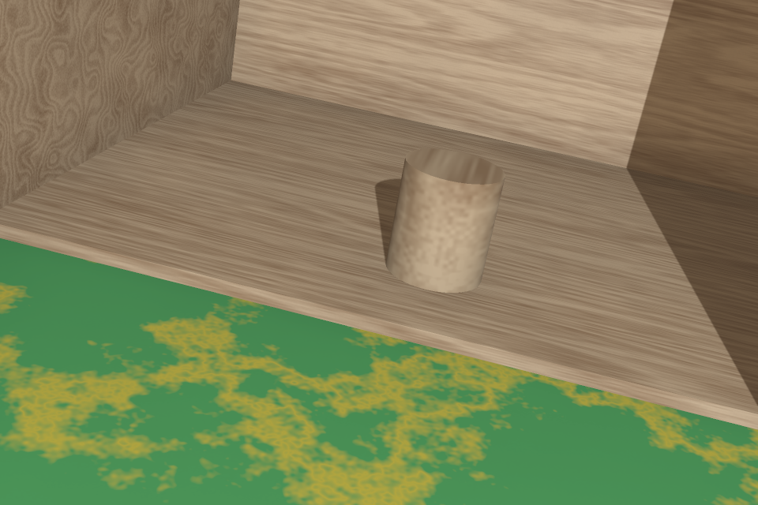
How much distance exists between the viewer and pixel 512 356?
362 mm

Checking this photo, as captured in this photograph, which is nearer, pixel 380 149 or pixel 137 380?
pixel 137 380

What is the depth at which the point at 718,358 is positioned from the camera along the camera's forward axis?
38.7cm

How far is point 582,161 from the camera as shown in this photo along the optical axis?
614 mm

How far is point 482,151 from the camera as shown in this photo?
596mm

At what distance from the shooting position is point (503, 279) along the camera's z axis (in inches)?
16.64

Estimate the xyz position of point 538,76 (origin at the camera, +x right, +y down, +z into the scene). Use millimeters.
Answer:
(98, -109, 608)

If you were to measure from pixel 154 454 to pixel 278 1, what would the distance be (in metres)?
0.408

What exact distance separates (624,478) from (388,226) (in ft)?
0.607

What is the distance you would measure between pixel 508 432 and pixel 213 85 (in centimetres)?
37.0

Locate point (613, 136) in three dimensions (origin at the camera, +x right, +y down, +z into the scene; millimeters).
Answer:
(146, -72, 611)

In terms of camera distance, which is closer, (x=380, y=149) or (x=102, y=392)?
(x=102, y=392)

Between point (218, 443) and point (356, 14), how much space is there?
38.8cm

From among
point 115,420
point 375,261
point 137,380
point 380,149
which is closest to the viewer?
point 115,420

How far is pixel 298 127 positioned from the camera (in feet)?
1.897

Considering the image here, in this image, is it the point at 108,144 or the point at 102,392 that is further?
the point at 108,144

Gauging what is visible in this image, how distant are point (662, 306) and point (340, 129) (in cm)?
24.1

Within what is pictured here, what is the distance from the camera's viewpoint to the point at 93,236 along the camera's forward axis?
393 millimetres

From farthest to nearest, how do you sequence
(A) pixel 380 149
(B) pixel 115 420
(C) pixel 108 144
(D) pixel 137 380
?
(A) pixel 380 149, (C) pixel 108 144, (D) pixel 137 380, (B) pixel 115 420

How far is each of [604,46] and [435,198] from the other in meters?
0.259

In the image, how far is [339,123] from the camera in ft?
1.969

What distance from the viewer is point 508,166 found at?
57.6 centimetres

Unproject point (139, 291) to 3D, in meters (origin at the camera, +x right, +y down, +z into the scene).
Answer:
(-0.090, 0.015, 0.370)
